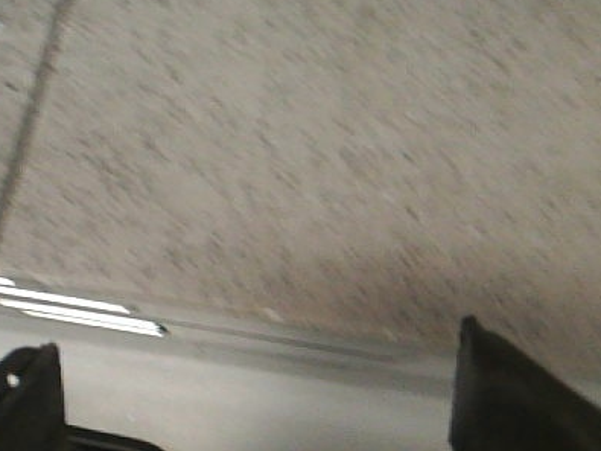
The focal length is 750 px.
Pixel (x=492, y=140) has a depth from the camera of 266 millimeters.
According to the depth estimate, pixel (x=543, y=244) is 259 millimeters from the camera.
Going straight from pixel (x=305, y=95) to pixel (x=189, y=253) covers 70 millimeters.
